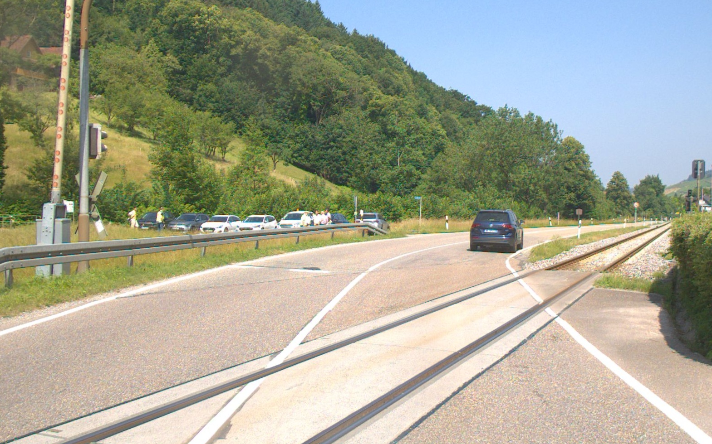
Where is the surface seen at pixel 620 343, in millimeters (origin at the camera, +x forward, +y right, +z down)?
(8204, 2988, 1315)

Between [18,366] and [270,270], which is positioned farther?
[270,270]

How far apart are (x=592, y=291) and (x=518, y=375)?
279 inches

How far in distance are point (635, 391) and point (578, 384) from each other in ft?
1.54

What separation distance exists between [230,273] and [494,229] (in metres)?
14.7

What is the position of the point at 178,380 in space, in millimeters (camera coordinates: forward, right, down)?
(6479, -1545, 1320)

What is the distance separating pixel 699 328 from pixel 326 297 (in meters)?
5.67

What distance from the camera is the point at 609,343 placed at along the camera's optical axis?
26.8 feet

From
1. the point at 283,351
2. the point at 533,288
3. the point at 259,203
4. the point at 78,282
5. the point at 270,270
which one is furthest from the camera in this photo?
the point at 259,203

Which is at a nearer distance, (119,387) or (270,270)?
(119,387)

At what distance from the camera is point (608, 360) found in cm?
723

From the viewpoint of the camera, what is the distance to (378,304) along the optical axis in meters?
11.2

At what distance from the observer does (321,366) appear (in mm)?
6907

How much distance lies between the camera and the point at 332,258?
20.5 m

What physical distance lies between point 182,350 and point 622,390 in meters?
4.26

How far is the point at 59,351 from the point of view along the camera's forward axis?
7451 millimetres

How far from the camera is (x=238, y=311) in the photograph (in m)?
10.2

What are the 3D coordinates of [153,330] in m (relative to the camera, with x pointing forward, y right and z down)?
(8.74, -2.38, 1.21)

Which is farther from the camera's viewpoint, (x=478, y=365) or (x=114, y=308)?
(x=114, y=308)

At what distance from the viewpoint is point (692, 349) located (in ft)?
25.4

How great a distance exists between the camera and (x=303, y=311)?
34.4 ft

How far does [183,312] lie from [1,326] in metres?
2.20

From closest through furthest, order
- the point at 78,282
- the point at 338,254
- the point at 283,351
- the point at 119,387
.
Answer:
the point at 119,387, the point at 283,351, the point at 78,282, the point at 338,254
